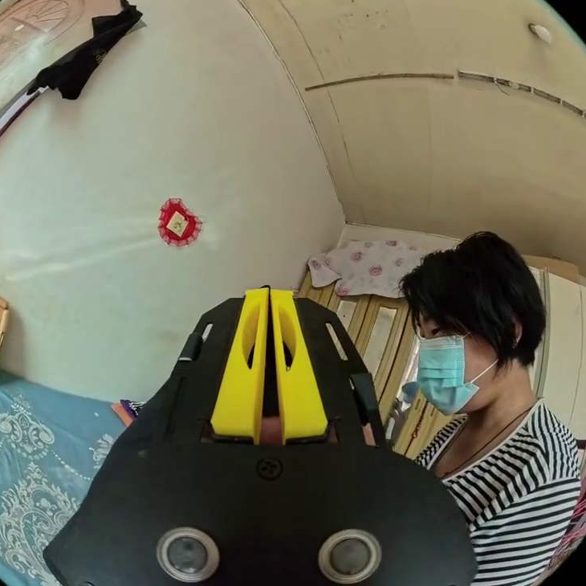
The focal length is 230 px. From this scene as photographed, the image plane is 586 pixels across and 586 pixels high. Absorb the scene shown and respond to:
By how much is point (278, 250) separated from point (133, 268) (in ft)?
4.29

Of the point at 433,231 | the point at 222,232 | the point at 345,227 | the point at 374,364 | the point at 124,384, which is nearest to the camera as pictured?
the point at 124,384

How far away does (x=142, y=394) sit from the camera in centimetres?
111.5

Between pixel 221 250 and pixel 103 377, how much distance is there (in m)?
1.09

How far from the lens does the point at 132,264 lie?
962 mm

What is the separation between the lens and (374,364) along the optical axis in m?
1.91

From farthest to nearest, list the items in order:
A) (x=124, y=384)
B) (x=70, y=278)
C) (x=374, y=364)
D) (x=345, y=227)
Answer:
1. (x=345, y=227)
2. (x=374, y=364)
3. (x=124, y=384)
4. (x=70, y=278)

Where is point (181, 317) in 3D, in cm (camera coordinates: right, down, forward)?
(-70.5, 15.3, 130.5)

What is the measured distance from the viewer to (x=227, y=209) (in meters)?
1.43

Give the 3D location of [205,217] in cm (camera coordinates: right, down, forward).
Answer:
(-54.1, -47.9, 129.4)

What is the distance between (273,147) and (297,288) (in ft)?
4.71

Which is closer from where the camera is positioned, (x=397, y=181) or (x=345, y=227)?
(x=397, y=181)

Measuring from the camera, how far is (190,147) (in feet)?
3.46

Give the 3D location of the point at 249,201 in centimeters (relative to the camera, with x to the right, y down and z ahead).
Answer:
(-31.7, -68.4, 158.9)

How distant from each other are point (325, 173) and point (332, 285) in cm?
134.4

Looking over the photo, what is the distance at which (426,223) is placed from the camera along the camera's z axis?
2.64 m

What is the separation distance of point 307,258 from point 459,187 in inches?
74.63

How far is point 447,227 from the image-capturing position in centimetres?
247.6

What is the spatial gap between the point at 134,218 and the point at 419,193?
2717 millimetres

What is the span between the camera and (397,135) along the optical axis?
5.523ft

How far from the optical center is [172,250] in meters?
1.16

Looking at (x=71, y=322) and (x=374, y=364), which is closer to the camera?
(x=71, y=322)
